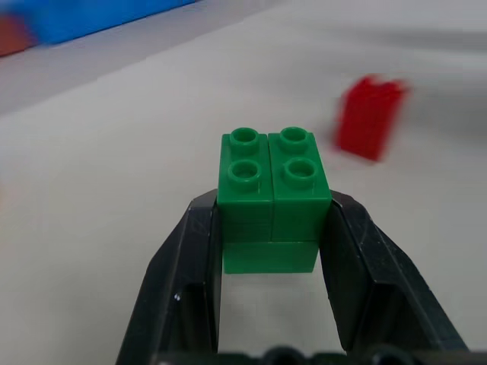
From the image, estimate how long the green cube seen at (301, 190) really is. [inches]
1.4 inches
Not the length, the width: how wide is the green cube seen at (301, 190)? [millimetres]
15 millimetres
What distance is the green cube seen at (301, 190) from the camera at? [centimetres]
8.3 centimetres
